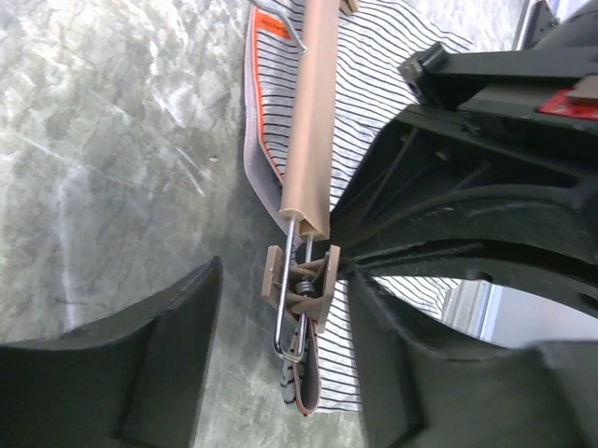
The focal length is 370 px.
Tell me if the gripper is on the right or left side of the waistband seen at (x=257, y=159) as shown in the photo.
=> Right
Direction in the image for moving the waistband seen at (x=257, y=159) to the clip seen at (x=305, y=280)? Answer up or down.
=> Down
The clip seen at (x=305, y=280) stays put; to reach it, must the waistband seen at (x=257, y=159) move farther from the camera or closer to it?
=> Closer
